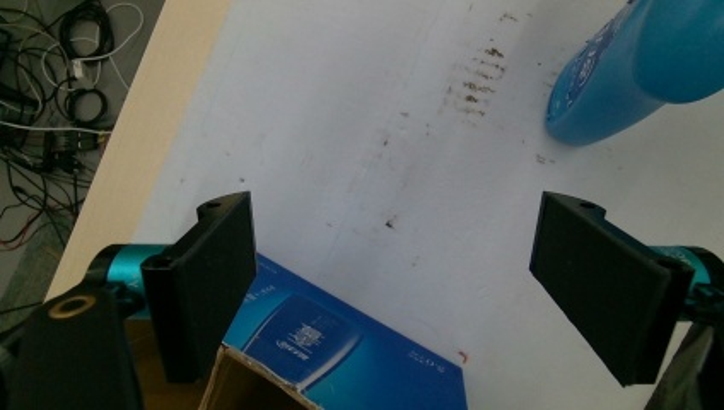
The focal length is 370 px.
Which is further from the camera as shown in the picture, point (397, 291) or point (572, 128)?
point (397, 291)

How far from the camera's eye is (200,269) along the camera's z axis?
75mm

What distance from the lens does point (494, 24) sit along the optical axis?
331mm

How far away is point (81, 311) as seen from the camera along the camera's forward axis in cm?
6.2

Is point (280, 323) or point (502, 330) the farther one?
point (502, 330)

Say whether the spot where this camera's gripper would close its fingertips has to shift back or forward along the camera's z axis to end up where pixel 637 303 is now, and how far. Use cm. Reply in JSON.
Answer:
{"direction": "back", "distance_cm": 4.4}

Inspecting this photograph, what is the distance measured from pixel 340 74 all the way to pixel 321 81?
0.02 m

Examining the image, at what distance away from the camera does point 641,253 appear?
0.07m

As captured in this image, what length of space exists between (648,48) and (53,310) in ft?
0.74

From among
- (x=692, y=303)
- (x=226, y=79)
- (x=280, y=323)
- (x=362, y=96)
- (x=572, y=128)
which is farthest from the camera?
(x=226, y=79)

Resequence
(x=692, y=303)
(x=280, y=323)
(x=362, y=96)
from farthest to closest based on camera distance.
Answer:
1. (x=362, y=96)
2. (x=280, y=323)
3. (x=692, y=303)

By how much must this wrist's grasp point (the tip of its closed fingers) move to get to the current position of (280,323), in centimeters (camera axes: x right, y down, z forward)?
(-6.5, 7.3, 13.9)

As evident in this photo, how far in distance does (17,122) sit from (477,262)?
1612 mm

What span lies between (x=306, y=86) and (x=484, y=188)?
19.6 centimetres

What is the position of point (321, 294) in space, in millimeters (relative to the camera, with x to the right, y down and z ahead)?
(-38, 83, 345)

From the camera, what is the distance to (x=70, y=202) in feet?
4.03

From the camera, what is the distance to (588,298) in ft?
0.28

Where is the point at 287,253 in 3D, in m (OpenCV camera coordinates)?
(-0.073, 0.048, 0.366)

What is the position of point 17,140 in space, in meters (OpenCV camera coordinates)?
(-1.167, -0.218, 1.247)

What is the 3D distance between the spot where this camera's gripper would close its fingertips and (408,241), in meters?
0.23

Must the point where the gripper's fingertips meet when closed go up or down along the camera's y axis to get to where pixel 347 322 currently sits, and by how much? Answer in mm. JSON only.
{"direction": "down", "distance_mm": 91}

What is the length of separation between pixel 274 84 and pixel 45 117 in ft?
4.36

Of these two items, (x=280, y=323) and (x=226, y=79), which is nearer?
(x=280, y=323)

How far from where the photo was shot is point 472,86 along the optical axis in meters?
0.33

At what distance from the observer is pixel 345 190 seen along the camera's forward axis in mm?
356

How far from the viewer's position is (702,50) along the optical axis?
146mm

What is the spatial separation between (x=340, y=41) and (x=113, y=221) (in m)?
0.33
